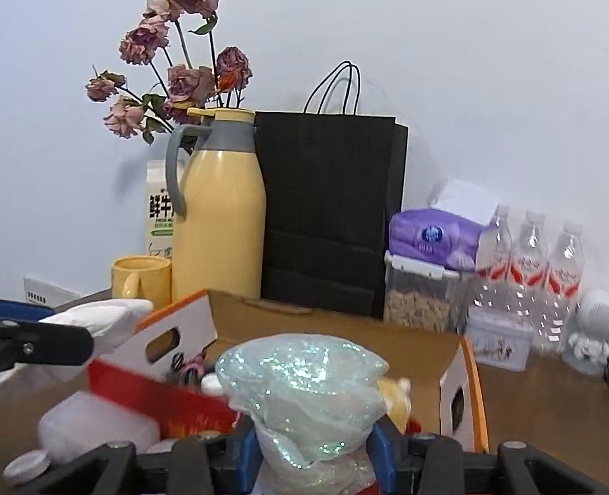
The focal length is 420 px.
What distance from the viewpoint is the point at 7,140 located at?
47.56 inches

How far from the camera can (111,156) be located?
0.983 m

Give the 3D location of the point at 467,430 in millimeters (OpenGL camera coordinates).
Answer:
(128, -139, -284)

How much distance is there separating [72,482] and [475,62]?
742 millimetres

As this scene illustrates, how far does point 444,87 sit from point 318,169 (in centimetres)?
26.1

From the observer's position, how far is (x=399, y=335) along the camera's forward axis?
1.510 ft

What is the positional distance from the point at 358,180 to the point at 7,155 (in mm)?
1332

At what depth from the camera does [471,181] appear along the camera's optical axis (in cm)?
64.8

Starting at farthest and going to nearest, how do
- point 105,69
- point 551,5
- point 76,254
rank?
point 76,254 → point 105,69 → point 551,5

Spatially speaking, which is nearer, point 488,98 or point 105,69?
point 488,98

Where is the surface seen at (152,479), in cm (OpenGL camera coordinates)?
(-3.7, -5.3, -8.2)

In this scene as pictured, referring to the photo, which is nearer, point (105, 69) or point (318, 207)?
point (318, 207)

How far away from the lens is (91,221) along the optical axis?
41.07 inches

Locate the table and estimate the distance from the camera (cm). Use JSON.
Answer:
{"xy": [568, 419], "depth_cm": 39.6}

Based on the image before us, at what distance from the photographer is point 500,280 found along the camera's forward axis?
23.68 inches

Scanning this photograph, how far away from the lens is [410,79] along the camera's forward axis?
26.33 inches

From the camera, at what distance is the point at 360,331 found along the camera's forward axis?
0.474 metres
